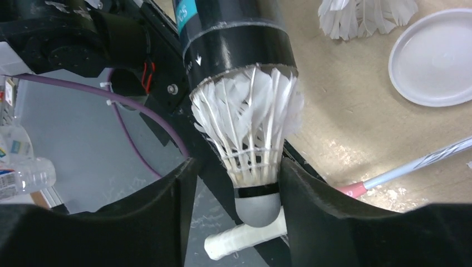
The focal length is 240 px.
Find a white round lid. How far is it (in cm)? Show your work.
Location: (429, 61)
Edges: (430, 15), (430, 105)
Span in pixels = 105 - 15 = 90 px
Real span ~ 6.5 cm
Depth = focal length * real span / span in pixels = 240 * 6.5 / 90 = 17.3 cm
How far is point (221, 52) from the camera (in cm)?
12.4
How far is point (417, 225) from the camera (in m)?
0.039
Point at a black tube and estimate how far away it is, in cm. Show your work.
Location: (233, 35)
Edges: (181, 44), (283, 25)
Span in pixels = sqrt((283 - 181)**2 + (44 - 25)**2) = 104 px
Real span ~ 5.9 cm
Depth = focal length * real span / span in pixels = 240 * 5.9 / 104 = 13.6 cm
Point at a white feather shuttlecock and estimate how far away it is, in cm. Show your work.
Location: (351, 18)
Edges: (320, 20), (409, 20)
Span in pixels = 409 - 320 = 89 px
Real span ~ 6.6 cm
Depth = focal length * real span / span in pixels = 240 * 6.6 / 89 = 17.8 cm
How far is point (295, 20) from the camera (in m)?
0.225
